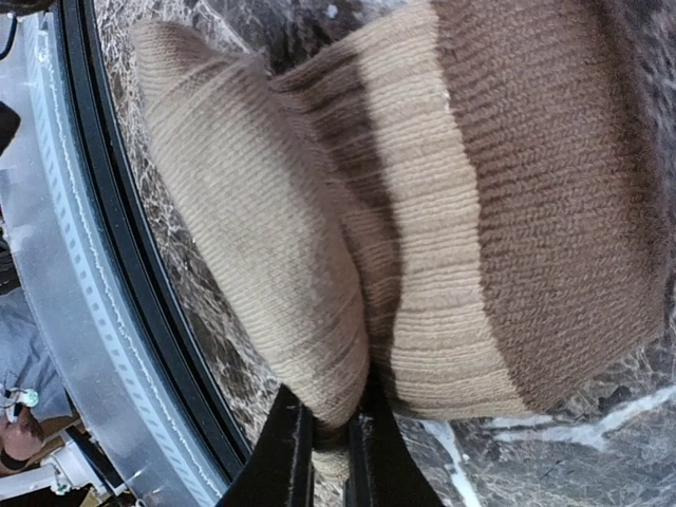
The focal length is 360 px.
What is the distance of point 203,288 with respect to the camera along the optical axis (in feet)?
0.41

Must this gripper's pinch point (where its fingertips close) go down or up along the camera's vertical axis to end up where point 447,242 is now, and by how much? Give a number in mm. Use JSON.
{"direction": "up", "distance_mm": 32}

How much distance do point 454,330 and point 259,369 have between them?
80mm

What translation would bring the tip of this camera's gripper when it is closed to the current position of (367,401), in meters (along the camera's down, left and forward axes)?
(-0.003, -0.006, -0.018)

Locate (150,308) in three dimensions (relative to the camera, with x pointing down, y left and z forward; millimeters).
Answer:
(26, 84, 156)

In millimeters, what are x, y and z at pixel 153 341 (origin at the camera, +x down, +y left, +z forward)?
(45, 89, 168)

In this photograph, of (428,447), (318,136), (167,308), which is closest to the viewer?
(318,136)

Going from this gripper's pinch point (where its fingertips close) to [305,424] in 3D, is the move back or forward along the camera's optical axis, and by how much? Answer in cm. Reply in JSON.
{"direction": "back", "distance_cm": 2.1}

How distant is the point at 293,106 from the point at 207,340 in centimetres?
10.0

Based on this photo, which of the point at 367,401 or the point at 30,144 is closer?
the point at 367,401

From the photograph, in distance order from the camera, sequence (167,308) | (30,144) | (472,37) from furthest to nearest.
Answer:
(30,144) → (167,308) → (472,37)

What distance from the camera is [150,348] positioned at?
0.17 m

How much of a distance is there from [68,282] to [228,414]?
0.594ft

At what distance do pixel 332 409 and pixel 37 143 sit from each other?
0.914ft

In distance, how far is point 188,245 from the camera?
0.12 meters

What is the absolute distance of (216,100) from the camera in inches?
2.02

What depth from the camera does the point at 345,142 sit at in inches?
2.65

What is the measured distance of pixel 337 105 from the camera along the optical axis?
6.6cm

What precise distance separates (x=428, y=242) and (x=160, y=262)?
11.5 cm

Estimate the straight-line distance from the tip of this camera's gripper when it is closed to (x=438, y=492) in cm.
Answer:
5.8

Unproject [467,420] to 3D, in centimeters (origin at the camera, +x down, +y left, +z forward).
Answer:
(4.3, -3.6, 8.1)

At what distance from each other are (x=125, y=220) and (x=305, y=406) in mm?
128

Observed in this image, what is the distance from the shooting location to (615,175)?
4.5 centimetres

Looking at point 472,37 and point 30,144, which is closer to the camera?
point 472,37

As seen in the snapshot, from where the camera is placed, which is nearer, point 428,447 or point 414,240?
point 414,240

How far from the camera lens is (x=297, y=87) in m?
0.07

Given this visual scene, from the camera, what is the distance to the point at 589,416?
6.2 centimetres
